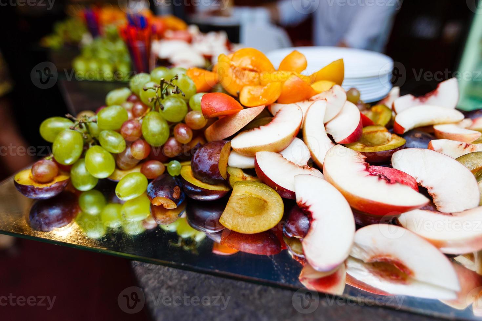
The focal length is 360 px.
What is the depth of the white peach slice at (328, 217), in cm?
21.7
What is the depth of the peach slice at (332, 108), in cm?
28.9
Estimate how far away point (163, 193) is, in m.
0.27
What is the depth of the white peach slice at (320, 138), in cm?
27.2
